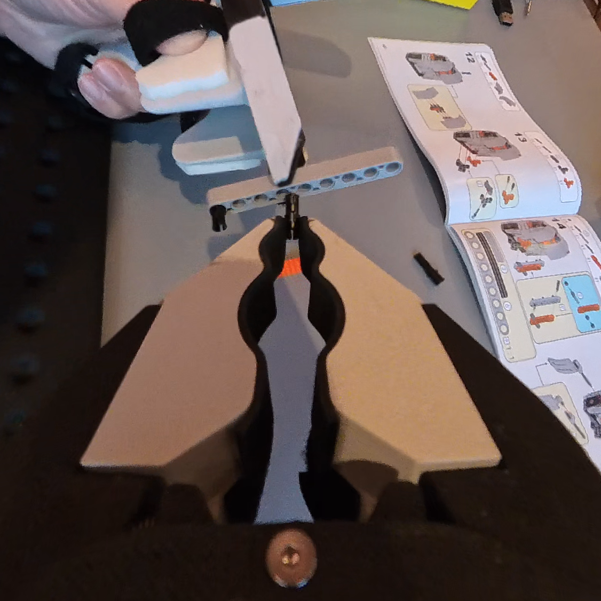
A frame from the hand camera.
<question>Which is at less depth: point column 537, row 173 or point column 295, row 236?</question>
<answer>point column 295, row 236</answer>
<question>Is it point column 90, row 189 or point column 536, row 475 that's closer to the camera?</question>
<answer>point column 536, row 475</answer>
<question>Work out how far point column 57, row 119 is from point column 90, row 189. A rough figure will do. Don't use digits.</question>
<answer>four centimetres</answer>
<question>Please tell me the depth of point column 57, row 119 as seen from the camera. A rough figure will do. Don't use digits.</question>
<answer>twenty-two centimetres</answer>
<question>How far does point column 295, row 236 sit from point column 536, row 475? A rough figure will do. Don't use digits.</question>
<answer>ten centimetres</answer>
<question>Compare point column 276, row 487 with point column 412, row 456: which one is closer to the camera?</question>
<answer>point column 412, row 456</answer>
